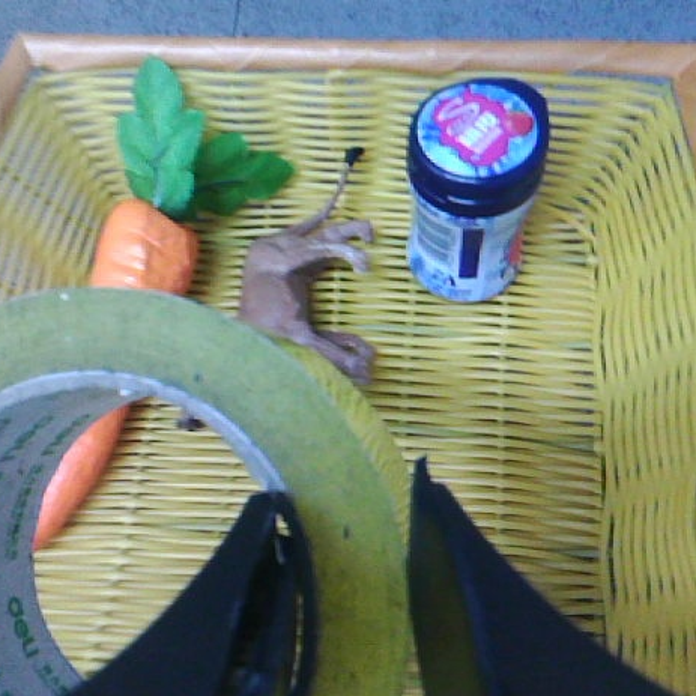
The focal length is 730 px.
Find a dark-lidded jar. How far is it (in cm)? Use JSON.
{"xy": [480, 131], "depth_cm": 25.6}
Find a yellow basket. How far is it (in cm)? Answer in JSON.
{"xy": [593, 412], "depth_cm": 29.5}
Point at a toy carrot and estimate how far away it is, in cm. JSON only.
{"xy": [182, 176], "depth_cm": 29.9}
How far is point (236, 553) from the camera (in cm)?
9.2
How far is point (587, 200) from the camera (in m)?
0.323
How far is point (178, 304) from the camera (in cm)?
11.0
